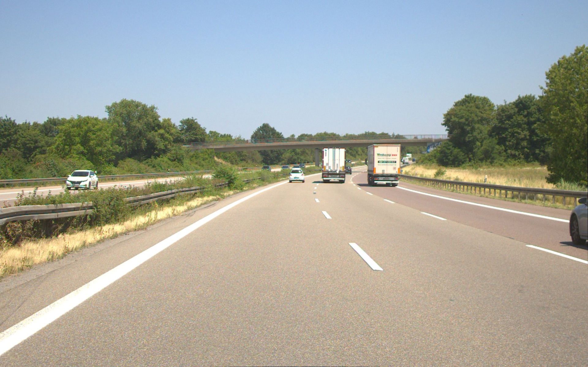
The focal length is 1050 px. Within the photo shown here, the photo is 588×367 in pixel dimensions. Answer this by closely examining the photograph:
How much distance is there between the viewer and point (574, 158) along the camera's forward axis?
60671 mm

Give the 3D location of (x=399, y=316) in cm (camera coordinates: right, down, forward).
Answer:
(114, 145, 1118)

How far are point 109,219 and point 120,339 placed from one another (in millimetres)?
18163

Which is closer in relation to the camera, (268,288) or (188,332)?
(188,332)

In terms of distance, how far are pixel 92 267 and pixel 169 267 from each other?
1.21 meters

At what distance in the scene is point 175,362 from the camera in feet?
27.6

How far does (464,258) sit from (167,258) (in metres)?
5.31

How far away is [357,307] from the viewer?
39.0 ft

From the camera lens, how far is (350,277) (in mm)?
15146

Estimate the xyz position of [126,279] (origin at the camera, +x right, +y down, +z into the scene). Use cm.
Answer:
(-230, 139, 1460)

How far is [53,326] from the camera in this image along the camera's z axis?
33.4ft

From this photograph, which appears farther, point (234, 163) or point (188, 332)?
point (234, 163)

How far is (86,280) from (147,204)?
20.5 m

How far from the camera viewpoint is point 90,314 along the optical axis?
36.6ft

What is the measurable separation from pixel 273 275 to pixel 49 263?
165 inches

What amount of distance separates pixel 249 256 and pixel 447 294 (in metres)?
6.18

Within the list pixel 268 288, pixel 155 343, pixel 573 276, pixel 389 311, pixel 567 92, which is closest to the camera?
pixel 155 343

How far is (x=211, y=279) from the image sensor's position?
14.8 metres

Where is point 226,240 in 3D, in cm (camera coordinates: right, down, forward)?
(-144, 133, 2297)

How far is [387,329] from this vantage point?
10.3m

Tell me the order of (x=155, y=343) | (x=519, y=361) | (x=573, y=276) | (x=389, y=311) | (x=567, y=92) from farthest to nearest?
(x=567, y=92)
(x=573, y=276)
(x=389, y=311)
(x=155, y=343)
(x=519, y=361)

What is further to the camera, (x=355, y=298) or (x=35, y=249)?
(x=35, y=249)

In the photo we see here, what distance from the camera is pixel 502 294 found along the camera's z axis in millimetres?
13285
